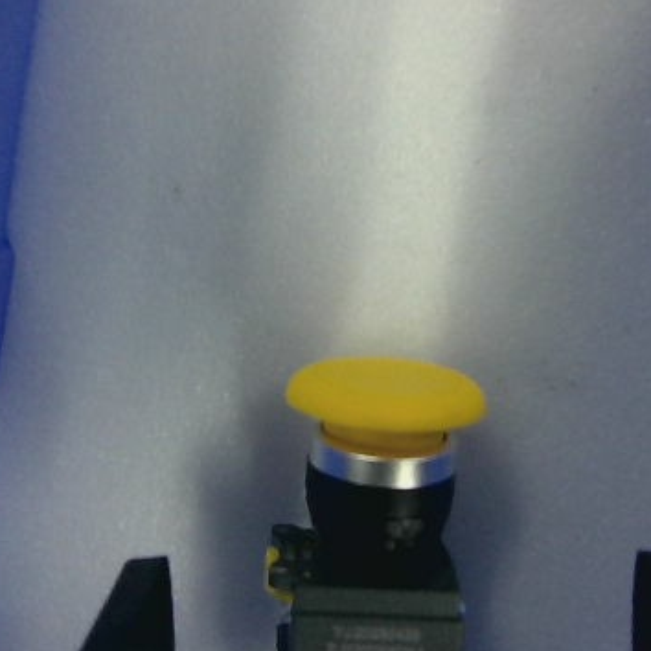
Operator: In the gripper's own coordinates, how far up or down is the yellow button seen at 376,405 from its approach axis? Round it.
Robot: 3 cm up.
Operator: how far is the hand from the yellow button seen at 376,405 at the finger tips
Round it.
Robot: 3 cm.
